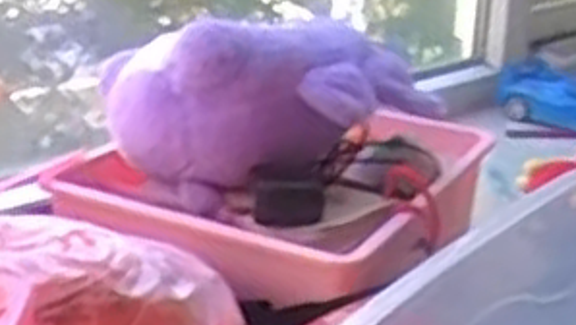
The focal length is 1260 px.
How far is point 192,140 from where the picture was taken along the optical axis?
2.893ft

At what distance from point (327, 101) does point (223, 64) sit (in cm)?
8.3

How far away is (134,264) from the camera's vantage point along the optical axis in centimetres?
73.8

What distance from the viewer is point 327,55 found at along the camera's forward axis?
0.90 m

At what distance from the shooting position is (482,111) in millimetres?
1458

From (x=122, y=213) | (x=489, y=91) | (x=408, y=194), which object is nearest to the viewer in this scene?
(x=122, y=213)

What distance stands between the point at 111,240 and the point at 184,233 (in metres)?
0.09

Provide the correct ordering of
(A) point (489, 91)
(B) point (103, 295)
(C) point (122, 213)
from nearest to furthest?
(B) point (103, 295), (C) point (122, 213), (A) point (489, 91)

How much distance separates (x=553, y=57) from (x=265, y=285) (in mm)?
913

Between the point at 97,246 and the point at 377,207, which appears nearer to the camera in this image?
the point at 97,246

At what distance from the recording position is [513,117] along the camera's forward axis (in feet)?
4.76

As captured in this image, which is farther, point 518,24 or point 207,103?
point 518,24

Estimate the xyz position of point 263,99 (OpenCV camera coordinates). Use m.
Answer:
(-0.017, -0.043, 0.873)

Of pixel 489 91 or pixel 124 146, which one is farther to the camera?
pixel 489 91

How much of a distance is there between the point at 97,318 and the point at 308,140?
0.25 metres

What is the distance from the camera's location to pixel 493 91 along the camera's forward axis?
146.0 cm

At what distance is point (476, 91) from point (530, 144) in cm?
10.7

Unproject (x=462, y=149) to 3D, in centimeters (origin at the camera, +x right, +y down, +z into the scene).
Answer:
(14.9, -1.0, 106.6)

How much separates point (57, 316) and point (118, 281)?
0.04 metres

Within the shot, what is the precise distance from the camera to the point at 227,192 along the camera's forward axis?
90.8cm

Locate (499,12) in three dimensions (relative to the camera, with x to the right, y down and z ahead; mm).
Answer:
(264, -187, 1551)

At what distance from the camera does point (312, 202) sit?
859 mm

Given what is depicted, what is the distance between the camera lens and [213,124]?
2.865 feet
